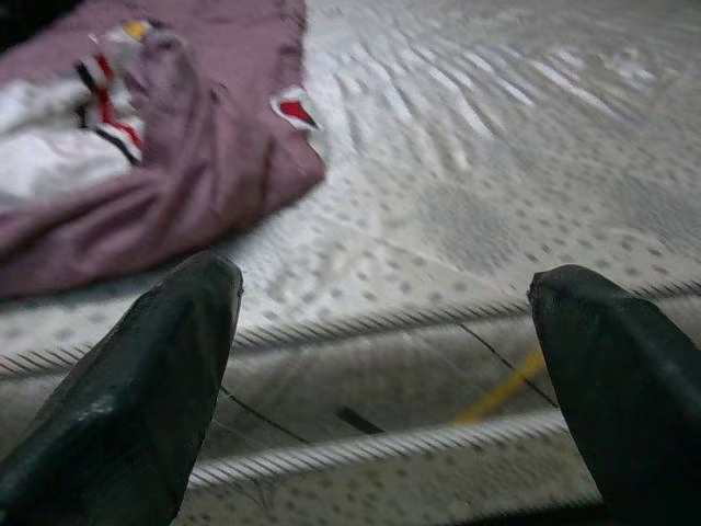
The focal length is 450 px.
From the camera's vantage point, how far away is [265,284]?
272 millimetres

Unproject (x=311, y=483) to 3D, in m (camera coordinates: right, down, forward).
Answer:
(-0.028, 0.142, 0.276)

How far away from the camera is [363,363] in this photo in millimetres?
237

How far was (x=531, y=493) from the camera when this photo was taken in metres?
0.34

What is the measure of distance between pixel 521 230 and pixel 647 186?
14.0cm

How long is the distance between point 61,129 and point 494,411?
0.35m

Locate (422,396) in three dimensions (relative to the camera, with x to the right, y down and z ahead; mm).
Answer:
(37, 78, 248)

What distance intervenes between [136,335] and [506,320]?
221 mm

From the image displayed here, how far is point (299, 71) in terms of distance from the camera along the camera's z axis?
0.57 metres

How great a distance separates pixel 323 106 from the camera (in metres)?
0.52

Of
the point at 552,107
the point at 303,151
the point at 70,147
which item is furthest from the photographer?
the point at 552,107

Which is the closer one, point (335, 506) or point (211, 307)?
point (211, 307)

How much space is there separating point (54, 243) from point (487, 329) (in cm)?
24.7

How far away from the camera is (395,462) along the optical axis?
276 mm

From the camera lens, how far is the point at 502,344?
247 millimetres

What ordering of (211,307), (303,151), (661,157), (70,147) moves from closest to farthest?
(211,307), (70,147), (303,151), (661,157)

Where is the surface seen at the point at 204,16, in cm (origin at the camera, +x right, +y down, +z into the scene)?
(-28.2, -44.7, 81.4)

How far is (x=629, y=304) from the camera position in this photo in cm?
7.4

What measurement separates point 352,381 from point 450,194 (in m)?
0.19

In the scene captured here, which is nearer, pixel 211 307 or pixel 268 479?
pixel 211 307

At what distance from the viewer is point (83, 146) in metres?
0.30

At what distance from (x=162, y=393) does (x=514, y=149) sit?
426 millimetres
